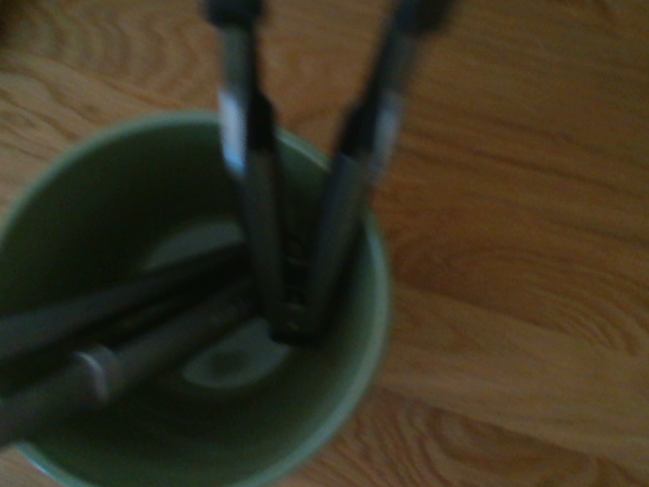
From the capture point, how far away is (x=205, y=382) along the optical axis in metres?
0.381

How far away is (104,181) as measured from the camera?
294mm

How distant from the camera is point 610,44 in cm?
41.9

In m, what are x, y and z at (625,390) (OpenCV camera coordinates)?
(0.137, 0.067, 0.410)

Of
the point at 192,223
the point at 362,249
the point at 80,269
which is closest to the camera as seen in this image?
the point at 362,249

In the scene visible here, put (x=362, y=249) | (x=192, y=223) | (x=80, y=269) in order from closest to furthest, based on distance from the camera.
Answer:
(x=362, y=249)
(x=80, y=269)
(x=192, y=223)

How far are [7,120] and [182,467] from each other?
0.663 ft

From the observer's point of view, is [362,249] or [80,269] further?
[80,269]

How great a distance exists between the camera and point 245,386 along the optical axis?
0.379 m

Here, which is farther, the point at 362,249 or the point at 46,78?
the point at 46,78

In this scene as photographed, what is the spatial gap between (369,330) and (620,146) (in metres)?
0.210

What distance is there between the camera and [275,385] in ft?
1.178

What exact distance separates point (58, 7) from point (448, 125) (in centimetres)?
19.0

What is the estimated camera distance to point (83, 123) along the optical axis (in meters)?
0.399

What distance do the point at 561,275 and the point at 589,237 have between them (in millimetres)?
22

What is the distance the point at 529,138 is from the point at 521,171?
17 mm

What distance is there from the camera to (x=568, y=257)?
16.19 inches

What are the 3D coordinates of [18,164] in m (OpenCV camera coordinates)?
(-0.139, -0.036, 0.396)

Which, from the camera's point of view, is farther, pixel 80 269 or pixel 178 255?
pixel 178 255

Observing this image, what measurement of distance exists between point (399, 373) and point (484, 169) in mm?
103

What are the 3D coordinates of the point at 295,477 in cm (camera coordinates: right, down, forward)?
(-1.3, 10.5, 40.0)

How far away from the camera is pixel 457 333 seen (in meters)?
0.406

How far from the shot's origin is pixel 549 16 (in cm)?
41.8
